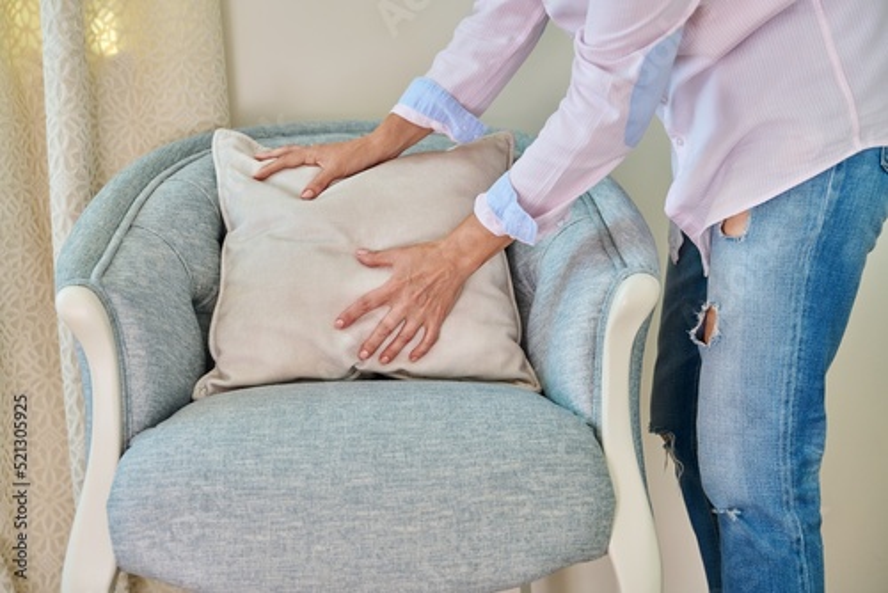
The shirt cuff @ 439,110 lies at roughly 6.6 ft from the camera.
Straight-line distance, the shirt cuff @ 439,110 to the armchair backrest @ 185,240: 1.2 ft.
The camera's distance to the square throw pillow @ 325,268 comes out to 6.4 ft.
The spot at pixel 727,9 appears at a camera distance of 5.3 ft.
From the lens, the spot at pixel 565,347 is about 6.0 ft away.
